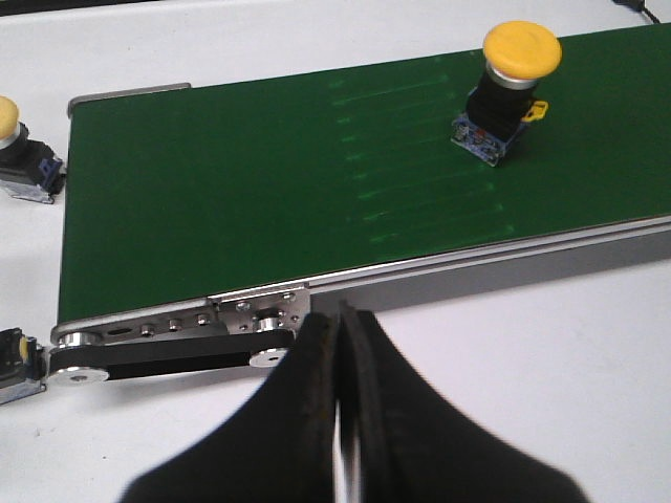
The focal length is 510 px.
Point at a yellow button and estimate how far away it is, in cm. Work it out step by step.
Pixel: (522, 49)
Edges: (484, 50), (560, 50)
Span in pixels = 560 - 484 = 76 px
Physical span: about 3.7 cm
Distance = focal length * physical span / span in pixels = 510 * 3.7 / 76 = 24.8 cm
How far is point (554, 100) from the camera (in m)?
0.339
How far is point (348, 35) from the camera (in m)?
0.472
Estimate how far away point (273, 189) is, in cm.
30.2
